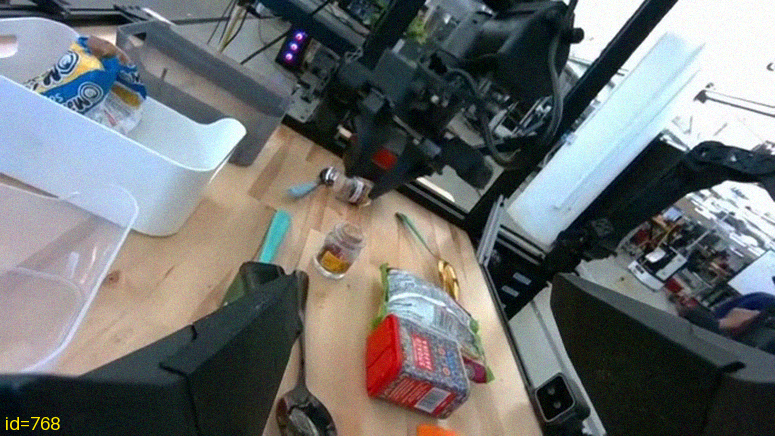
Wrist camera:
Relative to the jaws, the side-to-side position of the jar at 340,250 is 6.5 centimetres left.
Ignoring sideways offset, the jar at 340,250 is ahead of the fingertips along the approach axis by 29.1 centimetres.
